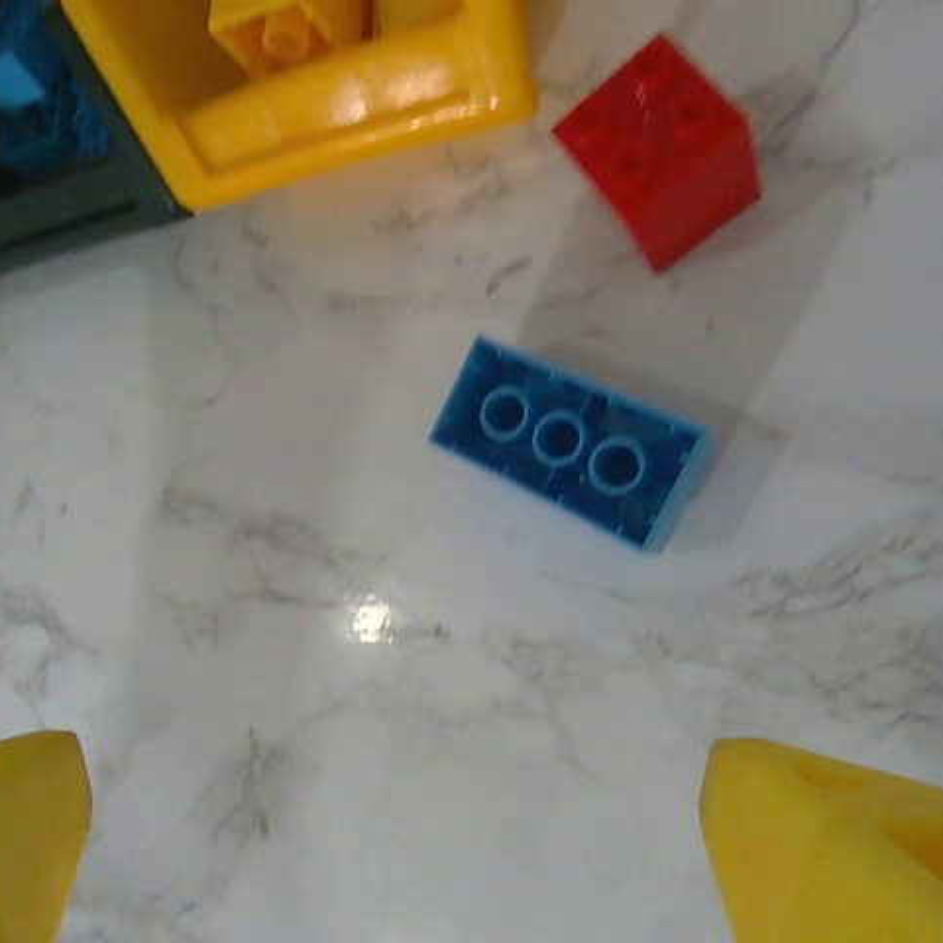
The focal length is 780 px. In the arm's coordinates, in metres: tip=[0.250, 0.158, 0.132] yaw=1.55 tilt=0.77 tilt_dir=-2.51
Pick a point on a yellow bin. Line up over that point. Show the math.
Yellow bin: pixel (352, 99)
Where the gripper would land: (638, 686)
Offset right in the picture: about -0.059 m
Offset up in the picture: about 0.157 m
Picture right, in the arm's axes = (cos(yaw), sin(yaw)) = (cos(1.55), sin(1.55)) = (0.021, 1.000)
Picture up, in the arm's axes = (-sin(yaw), cos(yaw)) = (-1.000, 0.021)
Move = offset right * picture right + offset up * picture up = -0.059 * (0.021, 1.000) + 0.157 * (-1.000, 0.021) = (-0.158, -0.056) m
Target = tip + move = (0.250, 0.158) + (-0.158, -0.056) = (0.092, 0.102) m
Distance to move = sqrt((-0.158)^2 + (-0.056)^2) = 0.168 m
Lined up to begin with (within 0.02 m)? 0.168 >= 0.02, so no
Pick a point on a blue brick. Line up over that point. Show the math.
Blue brick: pixel (568, 439)
Where the gripper would land: (638, 686)
Offset right in the picture: about -0.010 m
Offset up in the picture: about 0.061 m
Picture right, in the arm's axes = (cos(yaw), sin(yaw)) = (cos(1.55), sin(1.55)) = (0.021, 1.000)
Picture up, in the arm's axes = (-sin(yaw), cos(yaw)) = (-1.000, 0.021)
Move = offset right * picture right + offset up * picture up = -0.010 * (0.021, 1.000) + 0.061 * (-1.000, 0.021) = (-0.061, -0.009) m
Target = tip + move = (0.250, 0.158) + (-0.061, -0.009) = (0.189, 0.149) m
Distance to move = sqrt((-0.061)^2 + (-0.009)^2) = 0.062 m
Lined up to begin with (within 0.02 m)? 0.062 >= 0.02, so no
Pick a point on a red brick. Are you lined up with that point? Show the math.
Red brick: pixel (659, 148)
Where the gripper would land: (638, 686)
Offset right in the picture: about 0.020 m
Offset up in the picture: about 0.118 m
Picture right, in the arm's axes = (cos(yaw), sin(yaw)) = (cos(1.55), sin(1.55)) = (0.021, 1.000)
Picture up, in the arm's axes = (-sin(yaw), cos(yaw)) = (-1.000, 0.021)
Move = offset right * picture right + offset up * picture up = 0.020 * (0.021, 1.000) + 0.118 * (-1.000, 0.021) = (-0.118, 0.022) m
Target = tip + move = (0.250, 0.158) + (-0.118, 0.022) = (0.132, 0.180) m
Distance to move = sqrt((-0.118)^2 + 0.022^2) = 0.120 m
Lined up (within 0.02 m)? 0.120 >= 0.02, so no
